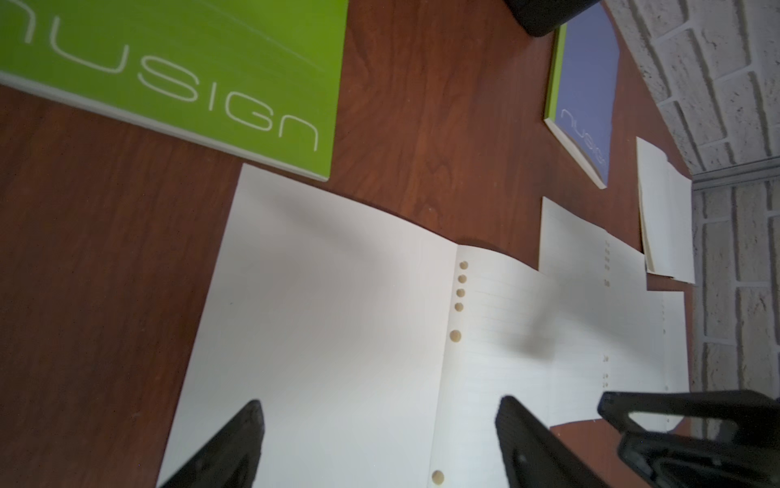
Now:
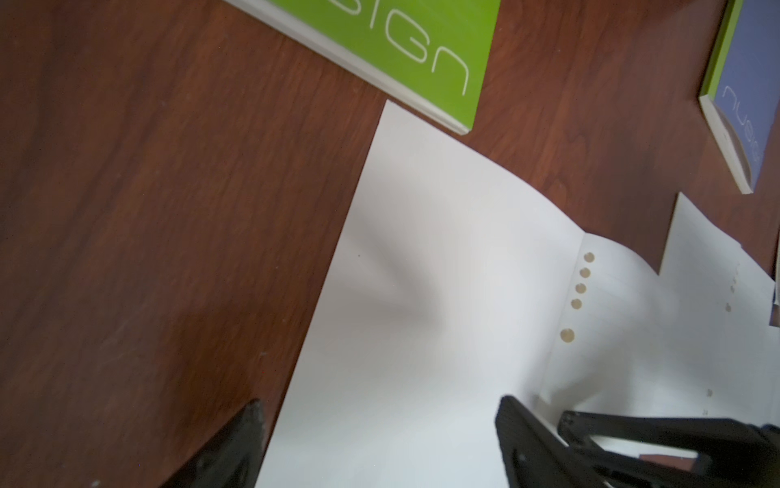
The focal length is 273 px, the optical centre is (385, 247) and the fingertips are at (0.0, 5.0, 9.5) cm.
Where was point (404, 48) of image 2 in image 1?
[247, 121]
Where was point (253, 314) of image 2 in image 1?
[120, 379]
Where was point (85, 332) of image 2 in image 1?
out of view
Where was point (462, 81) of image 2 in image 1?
[312, 139]
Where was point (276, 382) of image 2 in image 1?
[154, 439]
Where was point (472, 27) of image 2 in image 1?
[316, 95]
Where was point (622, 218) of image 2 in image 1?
[494, 226]
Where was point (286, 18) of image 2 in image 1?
[121, 110]
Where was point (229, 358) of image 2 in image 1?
[96, 427]
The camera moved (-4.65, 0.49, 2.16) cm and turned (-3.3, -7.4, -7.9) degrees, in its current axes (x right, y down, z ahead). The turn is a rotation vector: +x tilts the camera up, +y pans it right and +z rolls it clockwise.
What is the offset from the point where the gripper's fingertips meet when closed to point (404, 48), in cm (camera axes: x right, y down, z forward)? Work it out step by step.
Match in image 1: (247, 121)
Lens distortion: small
With the camera's turn undone = (247, 121) rotated by (3.3, 7.4, 7.9) degrees = (304, 93)
Parallax in x = 304 − 404 = -100 px
Pixels from centre = 304 − 385 = -81 px
Depth = (focal length × move right − pixels from centre × move ahead) / parallax = (273 × (-4.65) − (-81) × 2.16) / (-100) = (-1269.45 − (-174.96)) / (-100) = -1094.49 / (-100) = 10.9 cm
Right of the camera ≈ 0.8 cm
Down from the camera ≈ -7.5 cm
From the fingertips = (right, down, depth) − fingertips = (0.8, -7.5, 10.9) − (0.0, 5.0, 9.5) = (0.8, -12.5, 1.4) cm
Would closing now pinch that exact spot? no
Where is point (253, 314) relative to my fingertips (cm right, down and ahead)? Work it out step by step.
Match in image 1: (120, 379)
Lens distortion: small
With the camera's turn undone = (120, 379) rotated by (3.3, 7.4, 7.9) degrees = (173, 317)
Parallax in x = 173 − 253 = -80 px
Pixels from centre = 173 − 385 = -212 px
Depth = (focal length × move right − pixels from centre × move ahead) / parallax = (273 × (-4.65) − (-212) × 2.16) / (-80) = (-1269.45 − (-457.92)) / (-80) = -811.53 / (-80) = 10.1 cm
Right of the camera ≈ -4.9 cm
Down from the camera ≈ 2.3 cm
From the fingertips = (right, down, depth) − fingertips = (-4.9, 2.3, 10.1) − (0.0, 5.0, 9.5) = (-4.9, -2.7, 0.6) cm
Would closing now pinch that exact spot? no
